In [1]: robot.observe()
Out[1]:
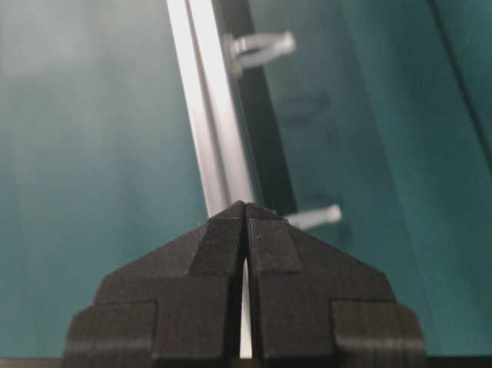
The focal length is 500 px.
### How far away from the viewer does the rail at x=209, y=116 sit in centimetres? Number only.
30.8

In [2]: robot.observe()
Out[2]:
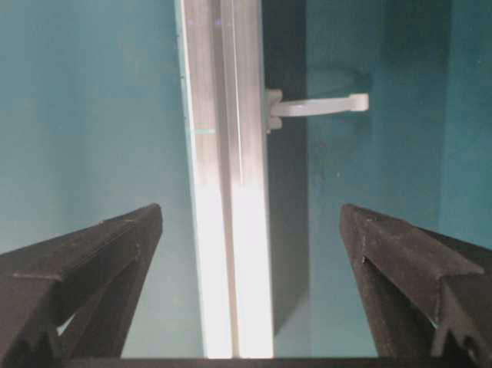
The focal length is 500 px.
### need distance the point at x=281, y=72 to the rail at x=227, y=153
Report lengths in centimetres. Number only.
6.4

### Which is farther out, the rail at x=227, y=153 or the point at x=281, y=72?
point at x=281, y=72

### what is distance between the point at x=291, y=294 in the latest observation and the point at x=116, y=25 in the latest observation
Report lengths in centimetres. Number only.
16.7

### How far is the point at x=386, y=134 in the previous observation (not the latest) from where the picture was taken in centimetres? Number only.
34.2

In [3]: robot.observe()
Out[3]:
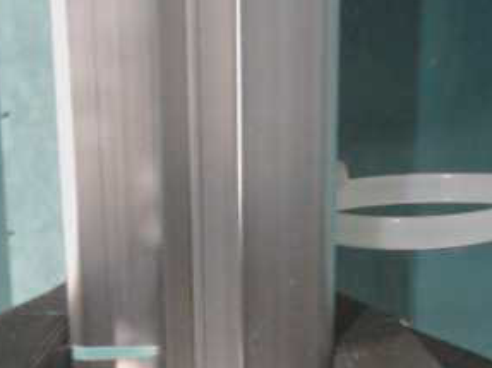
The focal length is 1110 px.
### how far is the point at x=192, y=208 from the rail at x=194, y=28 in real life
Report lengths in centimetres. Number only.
1.9

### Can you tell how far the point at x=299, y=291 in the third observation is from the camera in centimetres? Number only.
12.1

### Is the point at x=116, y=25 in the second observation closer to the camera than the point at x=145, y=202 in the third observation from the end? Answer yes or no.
yes

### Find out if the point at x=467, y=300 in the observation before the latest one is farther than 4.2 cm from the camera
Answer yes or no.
yes

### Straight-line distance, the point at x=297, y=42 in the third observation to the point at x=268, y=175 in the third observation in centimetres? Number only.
1.4

